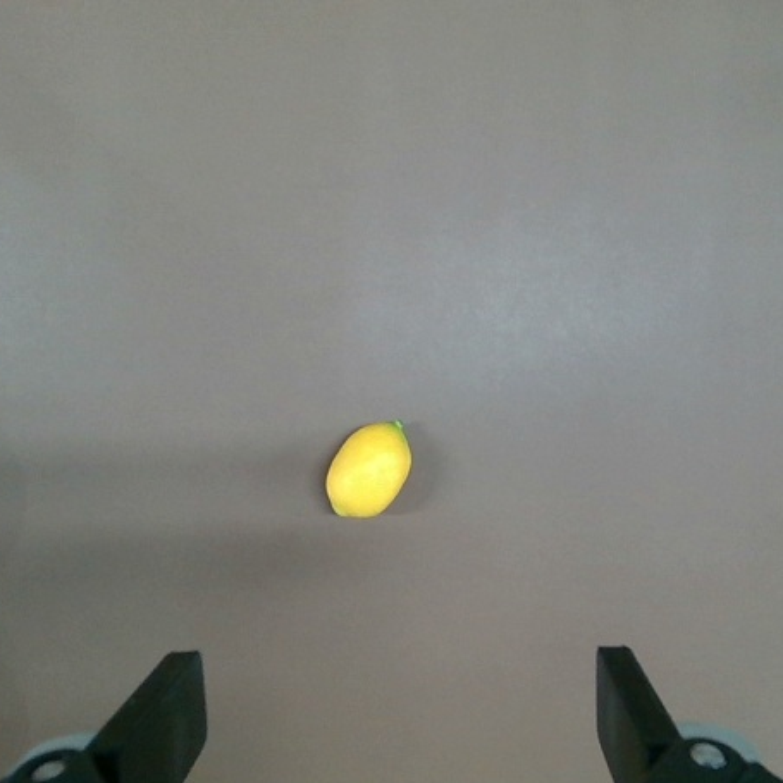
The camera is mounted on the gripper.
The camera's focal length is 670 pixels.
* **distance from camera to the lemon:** 54.5 cm
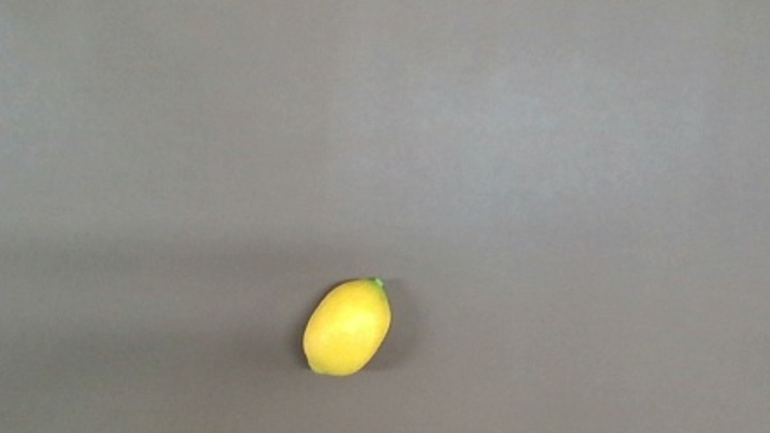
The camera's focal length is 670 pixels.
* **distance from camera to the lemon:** 54.2 cm
